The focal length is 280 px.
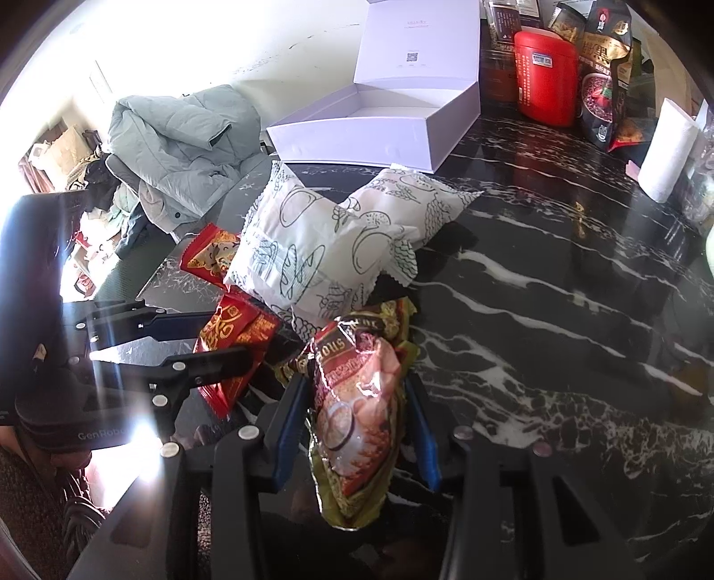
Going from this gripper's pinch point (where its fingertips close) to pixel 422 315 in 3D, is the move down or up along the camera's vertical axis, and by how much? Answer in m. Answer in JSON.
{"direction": "up", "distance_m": 0.033}

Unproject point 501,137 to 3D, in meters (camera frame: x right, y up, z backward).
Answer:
(0.187, 0.218, -0.260)

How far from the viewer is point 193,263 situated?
0.183 m

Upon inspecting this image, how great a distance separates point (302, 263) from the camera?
12.8 cm

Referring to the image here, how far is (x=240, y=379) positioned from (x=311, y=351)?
0.207ft

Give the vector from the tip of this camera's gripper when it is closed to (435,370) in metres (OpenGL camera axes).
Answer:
(0.042, 0.004, -0.009)

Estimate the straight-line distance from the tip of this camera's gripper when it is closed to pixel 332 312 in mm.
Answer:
37

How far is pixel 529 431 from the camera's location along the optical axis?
10.6 centimetres

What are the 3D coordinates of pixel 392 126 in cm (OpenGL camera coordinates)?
(3.5, 17.0, -21.2)

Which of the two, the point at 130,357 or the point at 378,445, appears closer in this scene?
the point at 378,445

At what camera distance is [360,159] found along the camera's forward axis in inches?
10.60

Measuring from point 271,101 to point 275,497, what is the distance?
1.015m

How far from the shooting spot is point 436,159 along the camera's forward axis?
0.232 meters

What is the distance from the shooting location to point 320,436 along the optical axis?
0.297 feet

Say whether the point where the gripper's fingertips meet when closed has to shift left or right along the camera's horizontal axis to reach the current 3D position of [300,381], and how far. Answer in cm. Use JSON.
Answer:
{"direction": "left", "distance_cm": 2.3}

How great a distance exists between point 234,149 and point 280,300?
2.878 feet

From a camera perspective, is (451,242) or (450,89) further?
(450,89)

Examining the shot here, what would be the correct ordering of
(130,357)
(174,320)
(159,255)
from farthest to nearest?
1. (159,255)
2. (130,357)
3. (174,320)

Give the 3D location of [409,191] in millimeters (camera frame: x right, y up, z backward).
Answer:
(35, 74, -160)

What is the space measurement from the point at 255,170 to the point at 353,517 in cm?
42.7

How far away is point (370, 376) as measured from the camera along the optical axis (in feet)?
0.298

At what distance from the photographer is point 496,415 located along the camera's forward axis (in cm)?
11.6

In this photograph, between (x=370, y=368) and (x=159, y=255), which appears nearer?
(x=370, y=368)

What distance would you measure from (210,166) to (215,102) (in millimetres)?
272

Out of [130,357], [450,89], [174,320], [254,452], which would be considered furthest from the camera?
[450,89]

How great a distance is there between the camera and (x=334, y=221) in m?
0.126
